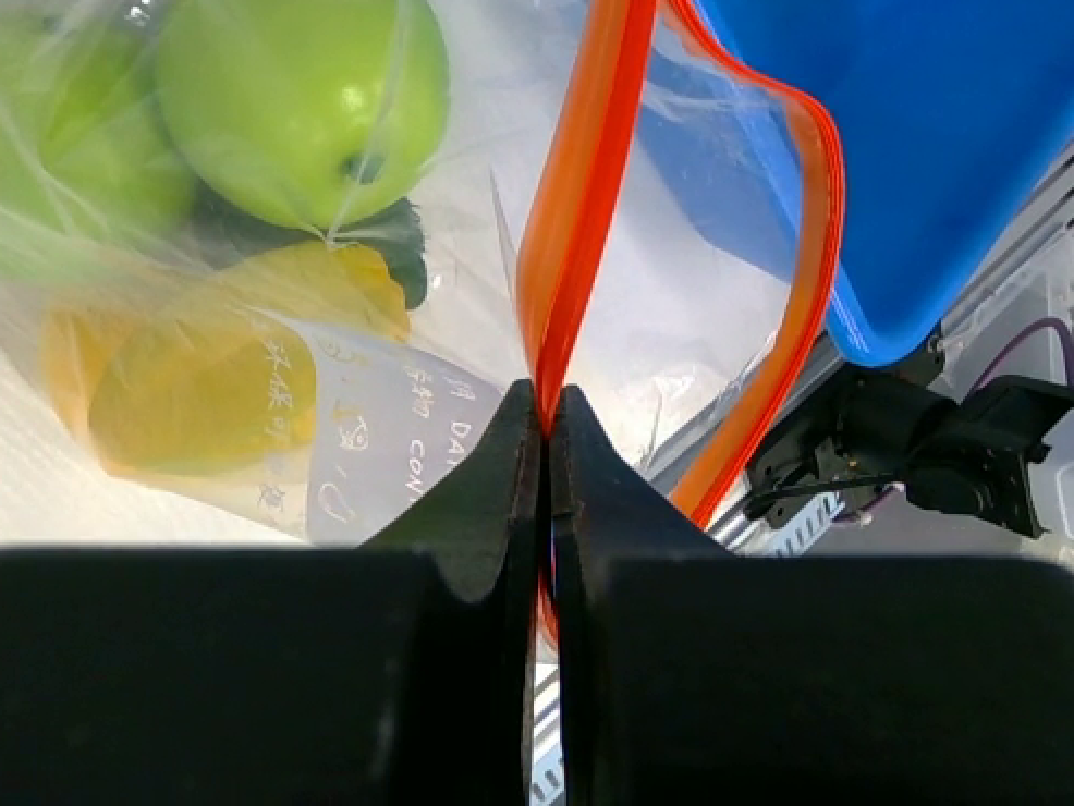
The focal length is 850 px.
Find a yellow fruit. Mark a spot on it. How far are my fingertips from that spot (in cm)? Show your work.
Where the fingertips would meet: pixel (552, 401), depth: about 14.9 cm
Yellow fruit: pixel (208, 391), depth: about 23.1 cm
Forward = object depth - fingertip depth = 23.1 - 14.9 = 8.2 cm
Right of the fingertips: about -9.5 cm
Down from the fingertips: about 0.8 cm
Total distance = sqrt(forward^2 + right^2 + down^2) = sqrt(8.2^2 + (-9.5)^2 + 0.8^2) = 12.6 cm
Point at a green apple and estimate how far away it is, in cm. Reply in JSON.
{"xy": [301, 66], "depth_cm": 22.1}
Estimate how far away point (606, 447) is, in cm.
11.0
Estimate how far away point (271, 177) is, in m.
0.229
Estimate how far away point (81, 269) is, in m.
0.253
